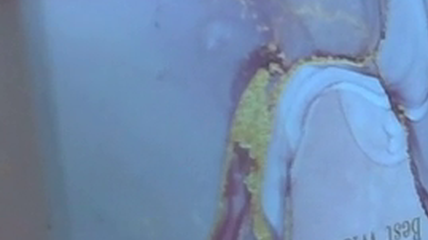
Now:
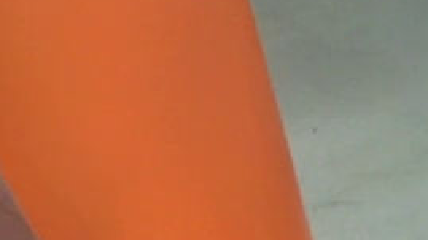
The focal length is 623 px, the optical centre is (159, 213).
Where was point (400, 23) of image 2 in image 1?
out of view
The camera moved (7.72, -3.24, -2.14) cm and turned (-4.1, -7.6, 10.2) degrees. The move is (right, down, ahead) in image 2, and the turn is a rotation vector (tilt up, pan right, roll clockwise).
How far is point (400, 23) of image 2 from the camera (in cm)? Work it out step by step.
Match in image 1: out of view, so can't triangulate
Estimated depth ≈ 32.1 cm
